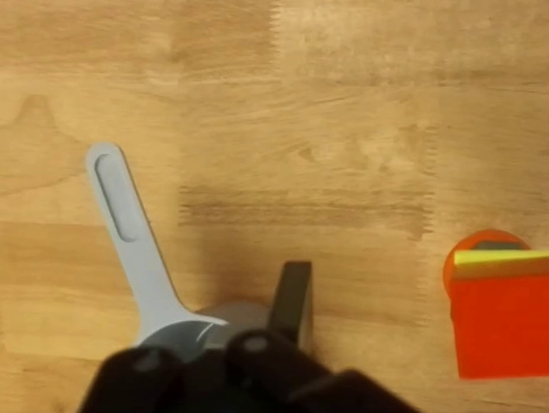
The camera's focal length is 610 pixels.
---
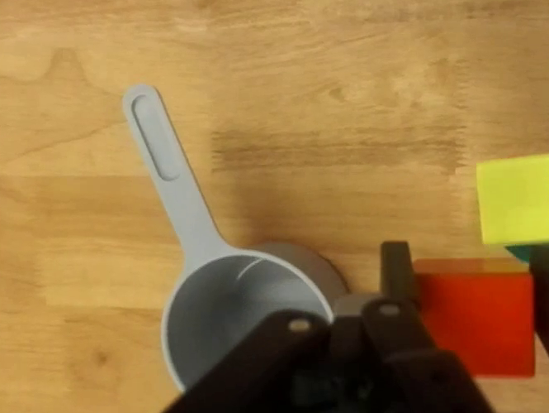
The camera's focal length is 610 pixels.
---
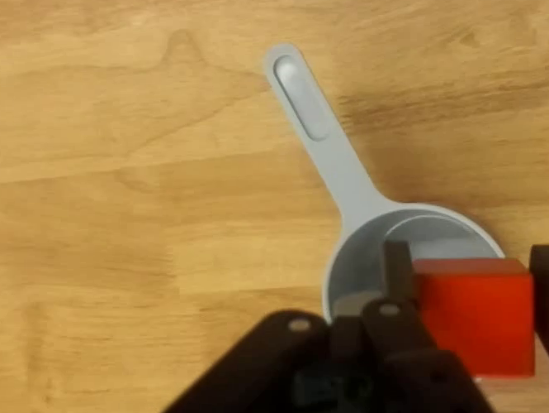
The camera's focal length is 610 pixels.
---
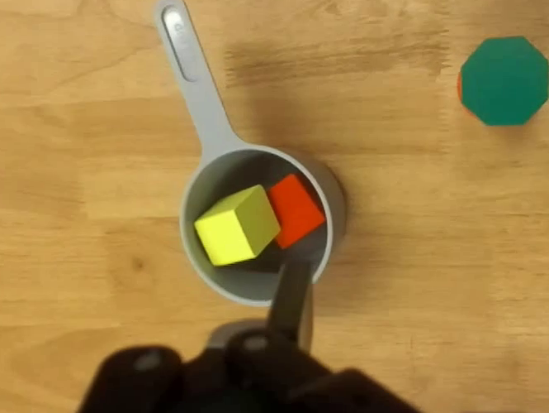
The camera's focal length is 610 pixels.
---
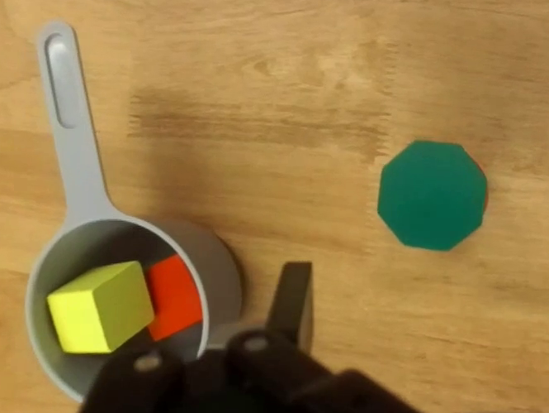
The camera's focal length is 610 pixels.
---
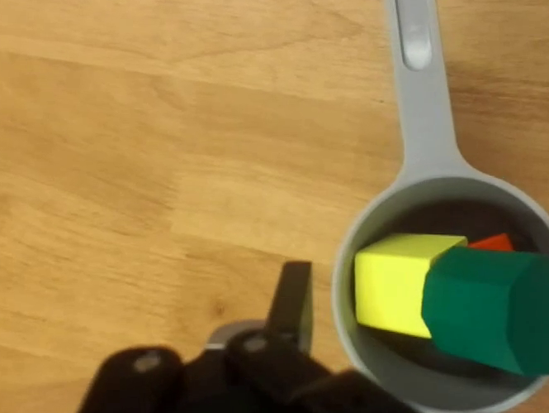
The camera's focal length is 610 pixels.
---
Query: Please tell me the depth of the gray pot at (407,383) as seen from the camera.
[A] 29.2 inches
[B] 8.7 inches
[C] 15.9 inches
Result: B
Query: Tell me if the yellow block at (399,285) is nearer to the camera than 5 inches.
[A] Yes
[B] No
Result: B
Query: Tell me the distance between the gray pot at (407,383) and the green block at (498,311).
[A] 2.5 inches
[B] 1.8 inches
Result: A
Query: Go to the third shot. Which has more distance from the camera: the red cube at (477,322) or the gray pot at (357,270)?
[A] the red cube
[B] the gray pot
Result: B
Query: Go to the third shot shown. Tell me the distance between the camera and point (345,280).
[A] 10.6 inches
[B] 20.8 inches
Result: A
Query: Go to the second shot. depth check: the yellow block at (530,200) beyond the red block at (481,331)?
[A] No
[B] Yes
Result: B
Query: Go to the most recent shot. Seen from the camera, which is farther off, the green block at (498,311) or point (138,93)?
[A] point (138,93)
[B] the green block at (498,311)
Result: A
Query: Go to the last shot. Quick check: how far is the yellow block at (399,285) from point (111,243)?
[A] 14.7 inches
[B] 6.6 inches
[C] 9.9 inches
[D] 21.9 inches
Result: B
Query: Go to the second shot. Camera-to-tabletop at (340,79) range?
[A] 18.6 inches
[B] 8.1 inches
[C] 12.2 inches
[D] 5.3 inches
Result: C
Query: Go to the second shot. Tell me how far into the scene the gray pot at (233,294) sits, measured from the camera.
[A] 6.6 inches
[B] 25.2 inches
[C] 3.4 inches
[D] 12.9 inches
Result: D
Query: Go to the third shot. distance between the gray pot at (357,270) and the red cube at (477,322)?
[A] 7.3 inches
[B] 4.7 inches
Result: B
